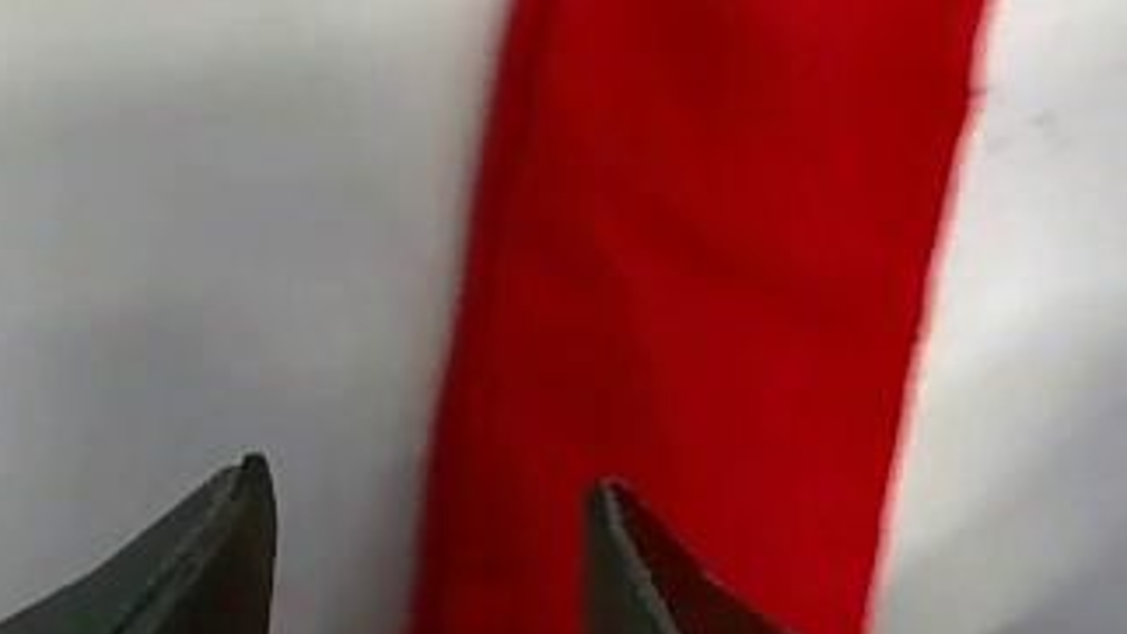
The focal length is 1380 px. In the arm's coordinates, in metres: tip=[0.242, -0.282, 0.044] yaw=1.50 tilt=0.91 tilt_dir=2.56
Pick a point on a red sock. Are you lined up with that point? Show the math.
Red sock: pixel (712, 190)
Spot straight below the gripper: (289, 447)
Gap right in the image ≈ 0.063 m
Gap up in the image ≈ 0.034 m
Image right, in the arm's axes = (cos(yaw), sin(yaw)) = (cos(1.50), sin(1.50)) = (0.071, 0.997)
Image up, in the arm's axes = (-sin(yaw), cos(yaw)) = (-0.997, 0.071)
Move = gap right × image right + gap up × image up = 0.063 × (0.071, 0.997) + 0.034 × (-0.997, 0.071) = (-0.029, 0.065) m
Target = tip + move = (0.242, -0.282) + (-0.029, 0.065) = (0.213, -0.217) m
Length of the move = √((-0.029)² + 0.065²) = 0.071 m
Lined up (within 0.02 m)? 0.071 ≥ 0.02, so no
